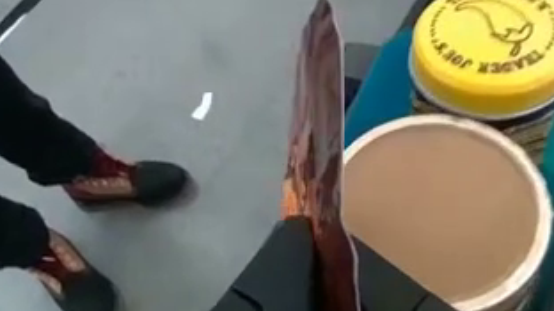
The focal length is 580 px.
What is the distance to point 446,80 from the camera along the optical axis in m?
0.18

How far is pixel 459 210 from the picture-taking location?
0.15 m

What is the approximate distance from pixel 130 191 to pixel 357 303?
122.2 cm

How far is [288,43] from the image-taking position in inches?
58.54

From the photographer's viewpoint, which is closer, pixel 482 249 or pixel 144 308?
pixel 482 249

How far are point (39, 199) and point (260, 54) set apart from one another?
655 millimetres

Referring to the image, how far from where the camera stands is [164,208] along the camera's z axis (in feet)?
4.23

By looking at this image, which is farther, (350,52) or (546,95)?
(350,52)

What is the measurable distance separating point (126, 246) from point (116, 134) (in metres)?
0.33

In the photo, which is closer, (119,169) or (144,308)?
(144,308)

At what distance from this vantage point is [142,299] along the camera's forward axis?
3.892 feet

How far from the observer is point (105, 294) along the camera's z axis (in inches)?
44.83

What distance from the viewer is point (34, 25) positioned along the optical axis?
1747mm

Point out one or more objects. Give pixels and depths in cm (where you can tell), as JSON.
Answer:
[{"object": "yellow-lidded jar", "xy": [494, 36], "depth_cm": 18.0}, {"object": "thin packet", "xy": [316, 160]}, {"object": "tan round tub", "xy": [446, 214], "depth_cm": 15.2}]

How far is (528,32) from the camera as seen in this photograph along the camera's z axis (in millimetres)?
177

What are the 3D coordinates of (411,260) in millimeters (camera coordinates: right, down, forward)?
(34, 27, 148)

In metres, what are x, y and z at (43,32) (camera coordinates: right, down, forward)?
(-0.709, -0.372, 1.718)

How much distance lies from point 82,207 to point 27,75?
1.776 ft
